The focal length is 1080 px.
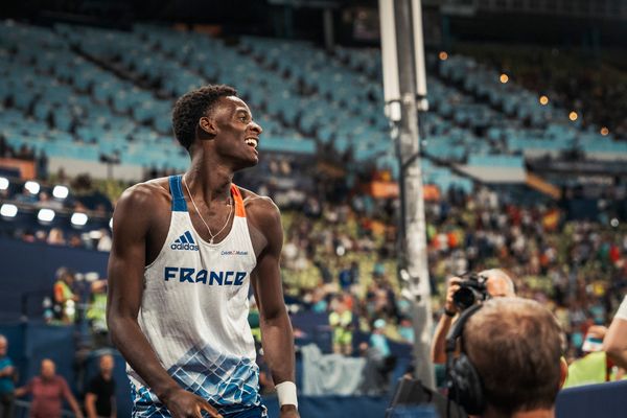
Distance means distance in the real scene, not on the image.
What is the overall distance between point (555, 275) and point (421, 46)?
17.0 m

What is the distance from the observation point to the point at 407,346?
1775 centimetres

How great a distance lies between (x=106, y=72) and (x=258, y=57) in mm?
8257

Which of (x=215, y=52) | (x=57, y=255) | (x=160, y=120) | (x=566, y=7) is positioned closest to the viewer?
(x=57, y=255)

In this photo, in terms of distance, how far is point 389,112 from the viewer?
11.4 metres

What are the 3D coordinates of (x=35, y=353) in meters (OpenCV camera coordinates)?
(-3.66, 1.90, 14.20)

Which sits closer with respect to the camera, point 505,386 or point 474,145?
point 505,386

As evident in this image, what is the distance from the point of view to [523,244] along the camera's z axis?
95.5 ft

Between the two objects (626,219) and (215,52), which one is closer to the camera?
(626,219)

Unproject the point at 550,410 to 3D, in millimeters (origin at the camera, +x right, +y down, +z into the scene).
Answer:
(611, 519, 2789)

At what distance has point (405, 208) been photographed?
37.8 ft

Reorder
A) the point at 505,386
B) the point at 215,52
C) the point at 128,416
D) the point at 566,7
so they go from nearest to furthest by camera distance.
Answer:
the point at 505,386
the point at 128,416
the point at 215,52
the point at 566,7

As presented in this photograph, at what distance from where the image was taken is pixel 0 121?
91.8 feet

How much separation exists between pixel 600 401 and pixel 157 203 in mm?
2854

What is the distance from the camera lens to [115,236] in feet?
13.9

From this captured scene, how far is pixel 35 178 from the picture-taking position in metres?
22.6

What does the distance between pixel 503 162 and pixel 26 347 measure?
81.3 ft

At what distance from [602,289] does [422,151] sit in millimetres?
16943

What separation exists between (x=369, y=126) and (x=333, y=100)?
126 inches

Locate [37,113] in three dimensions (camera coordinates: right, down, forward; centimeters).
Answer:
(-760, -263, 2970)

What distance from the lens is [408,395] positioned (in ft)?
26.5

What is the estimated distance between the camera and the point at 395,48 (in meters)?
11.4

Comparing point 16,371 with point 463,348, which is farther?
point 16,371
